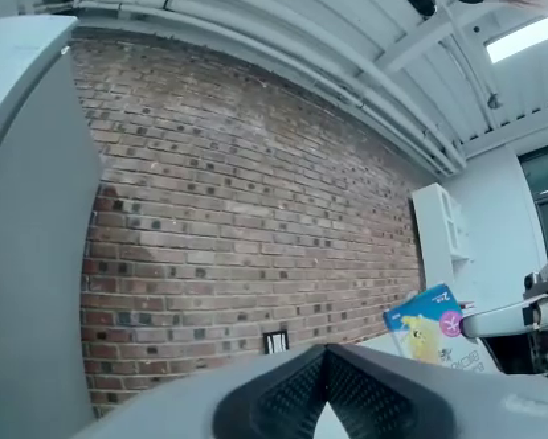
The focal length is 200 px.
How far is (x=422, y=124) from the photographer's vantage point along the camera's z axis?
1627 mm

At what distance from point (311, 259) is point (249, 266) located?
332 millimetres

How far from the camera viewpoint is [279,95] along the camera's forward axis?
130.2 cm

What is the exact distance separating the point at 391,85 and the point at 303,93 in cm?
68.1

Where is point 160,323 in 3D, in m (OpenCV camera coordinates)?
(-0.435, 0.363, 0.661)

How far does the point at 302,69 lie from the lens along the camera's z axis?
1259 millimetres

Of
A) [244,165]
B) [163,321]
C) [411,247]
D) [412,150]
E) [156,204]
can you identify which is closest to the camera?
[163,321]

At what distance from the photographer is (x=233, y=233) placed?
0.889 metres

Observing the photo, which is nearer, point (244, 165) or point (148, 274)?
point (148, 274)

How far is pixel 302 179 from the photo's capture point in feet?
3.766

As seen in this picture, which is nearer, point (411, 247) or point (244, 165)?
point (244, 165)

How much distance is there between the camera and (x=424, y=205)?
4.830 ft

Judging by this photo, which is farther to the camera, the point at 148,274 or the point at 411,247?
the point at 411,247

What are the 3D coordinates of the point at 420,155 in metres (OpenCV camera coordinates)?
(1.729, -0.856, 2.006)

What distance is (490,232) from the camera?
60.79 inches

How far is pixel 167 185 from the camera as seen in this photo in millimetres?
836

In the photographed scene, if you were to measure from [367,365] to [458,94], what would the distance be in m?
2.735

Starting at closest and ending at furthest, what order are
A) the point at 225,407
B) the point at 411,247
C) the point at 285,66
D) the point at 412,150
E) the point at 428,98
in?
the point at 225,407, the point at 285,66, the point at 411,247, the point at 428,98, the point at 412,150

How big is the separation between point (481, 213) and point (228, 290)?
2.937 m

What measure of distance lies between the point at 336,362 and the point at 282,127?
4.268 ft

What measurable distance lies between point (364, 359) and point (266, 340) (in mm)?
826

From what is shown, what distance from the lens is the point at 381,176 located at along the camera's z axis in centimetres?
155.2

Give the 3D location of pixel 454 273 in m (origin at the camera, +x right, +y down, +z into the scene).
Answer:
(1.944, 0.543, 1.558)
